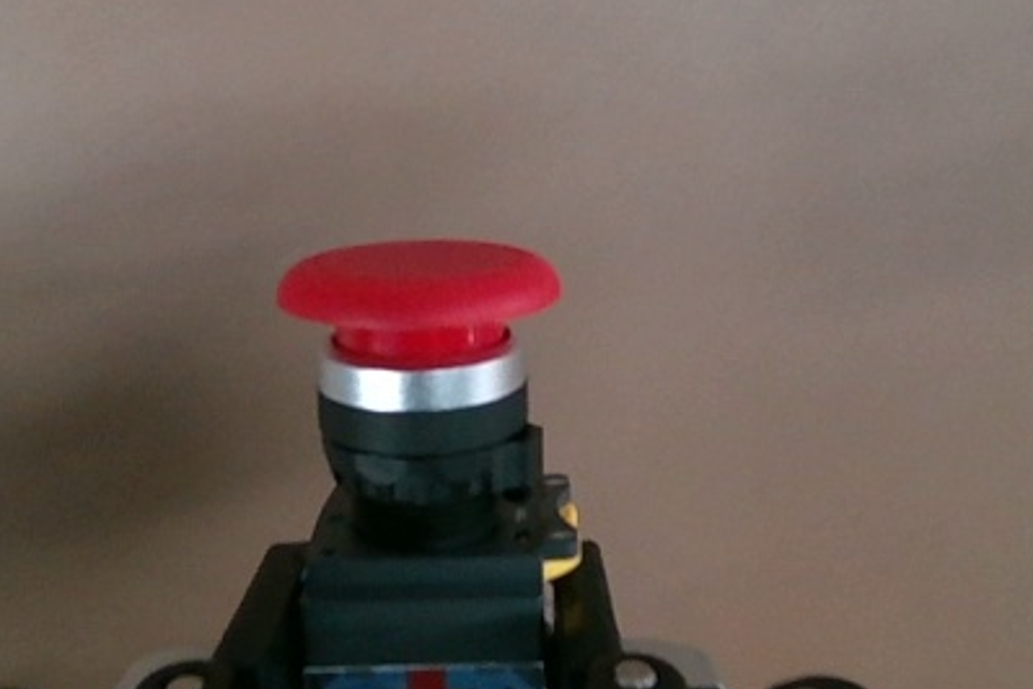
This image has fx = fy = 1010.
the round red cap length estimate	3.6 cm
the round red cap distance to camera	12.9 cm
